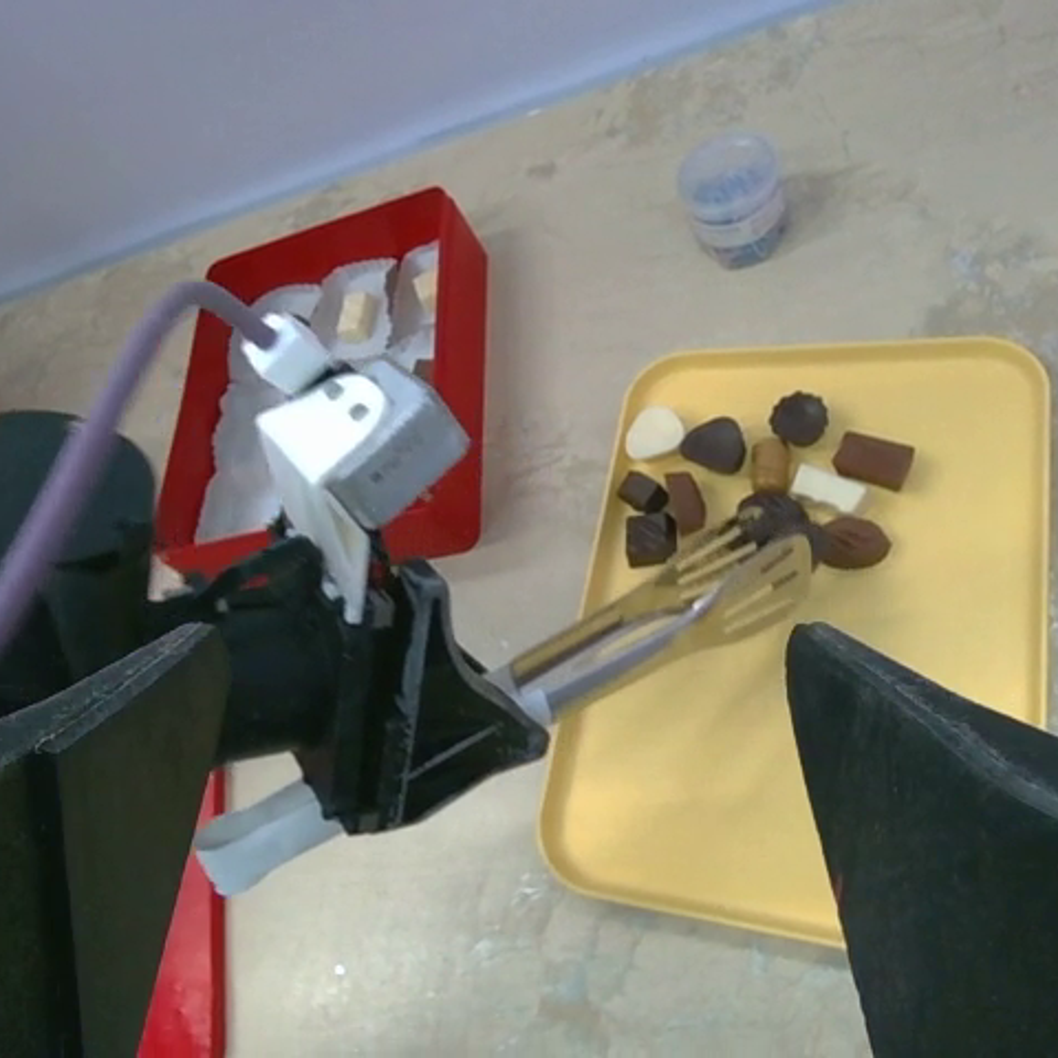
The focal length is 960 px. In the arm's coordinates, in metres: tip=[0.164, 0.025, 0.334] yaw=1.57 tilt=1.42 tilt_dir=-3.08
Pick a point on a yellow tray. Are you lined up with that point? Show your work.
Yellow tray: pixel (679, 836)
Spot straight below the gripper: (804, 921)
Gap right in the image: about -0.051 m
Gap up in the image: about 0.041 m
Image right, in the arm's axes = (cos(yaw), sin(yaw)) = (cos(1.57), sin(1.57)) = (0.001, 1.000)
Image up, in the arm's axes = (-sin(yaw), cos(yaw)) = (-1.000, 0.001)
Move = gap right * image right + gap up * image up = -0.051 * (0.001, 1.000) + 0.041 * (-1.000, 0.001) = (-0.041, -0.051) m
Goal = tip + move = (0.164, 0.025) + (-0.041, -0.051) = (0.123, -0.026) m
Distance to move = sqrt((-0.041)^2 + (-0.051)^2) = 0.065 m
Lined up (within 0.02 m)? 0.065 >= 0.02, so no
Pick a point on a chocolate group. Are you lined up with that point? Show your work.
Chocolate group: pixel (796, 419)
Spot straight below the gripper: (804, 921)
Gap right in the image: about 0.036 m
Gap up in the image: about 0.241 m
Image right, in the arm's axes = (cos(yaw), sin(yaw)) = (cos(1.57), sin(1.57)) = (0.001, 1.000)
Image up, in the arm's axes = (-sin(yaw), cos(yaw)) = (-1.000, 0.001)
Move = gap right * image right + gap up * image up = 0.036 * (0.001, 1.000) + 0.241 * (-1.000, 0.001) = (-0.241, 0.036) m
Goal = tip + move = (0.164, 0.025) + (-0.241, 0.036) = (-0.077, 0.061) m
Distance to move = sqrt((-0.241)^2 + 0.036^2) = 0.244 m
Lined up (within 0.02 m)? 0.244 >= 0.02, so no
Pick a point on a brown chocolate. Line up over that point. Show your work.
Brown chocolate: pixel (869, 461)
Spot straight below the gripper: (804, 921)
Gap right in the image: about 0.066 m
Gap up in the image: about 0.211 m
Image right, in the arm's axes = (cos(yaw), sin(yaw)) = (cos(1.57), sin(1.57)) = (0.001, 1.000)
Image up, in the arm's axes = (-sin(yaw), cos(yaw)) = (-1.000, 0.001)
Move = gap right * image right + gap up * image up = 0.066 * (0.001, 1.000) + 0.211 * (-1.000, 0.001) = (-0.211, 0.066) m
Goal = tip + move = (0.164, 0.025) + (-0.211, 0.066) = (-0.047, 0.091) m
Distance to move = sqrt((-0.211)^2 + 0.066^2) = 0.221 m
Lined up already (within 0.02 m)? 0.221 >= 0.02, so no
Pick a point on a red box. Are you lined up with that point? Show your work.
Red box: pixel (435, 530)
Spot straight below the gripper: (804, 921)
Gap right in the image: about -0.170 m
Gap up in the image: about 0.218 m
Image right, in the arm's axes = (cos(yaw), sin(yaw)) = (cos(1.57), sin(1.57)) = (0.001, 1.000)
Image up, in the arm's axes = (-sin(yaw), cos(yaw)) = (-1.000, 0.001)
Move = gap right * image right + gap up * image up = -0.170 * (0.001, 1.000) + 0.218 * (-1.000, 0.001) = (-0.218, -0.170) m
Goal = tip + move = (0.164, 0.025) + (-0.218, -0.170) = (-0.054, -0.145) m
Distance to move = sqrt((-0.218)^2 + (-0.170)^2) = 0.276 m
Lined up (within 0.02 m)? 0.276 >= 0.02, so no
